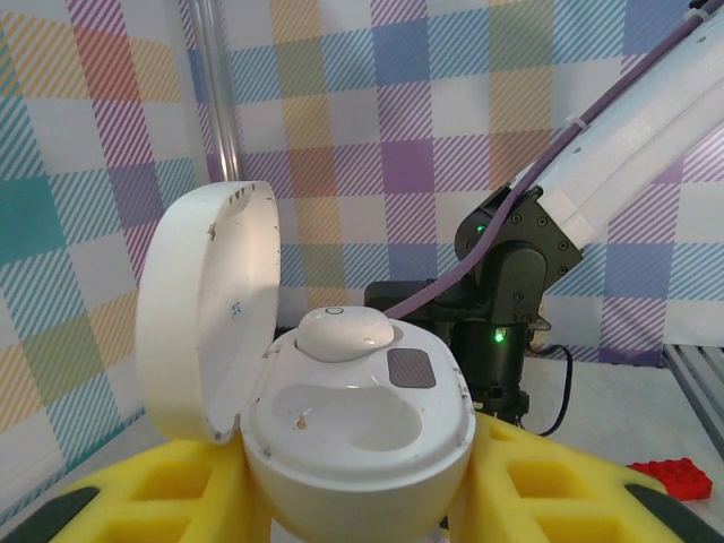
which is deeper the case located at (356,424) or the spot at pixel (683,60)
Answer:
spot at pixel (683,60)
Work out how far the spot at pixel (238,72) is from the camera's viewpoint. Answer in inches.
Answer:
31.2
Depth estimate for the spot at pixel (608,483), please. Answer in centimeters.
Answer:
6.5
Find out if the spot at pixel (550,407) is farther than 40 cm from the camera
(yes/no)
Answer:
yes
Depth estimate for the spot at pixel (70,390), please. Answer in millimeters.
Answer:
558
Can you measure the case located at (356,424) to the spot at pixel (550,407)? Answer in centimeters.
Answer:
57.2
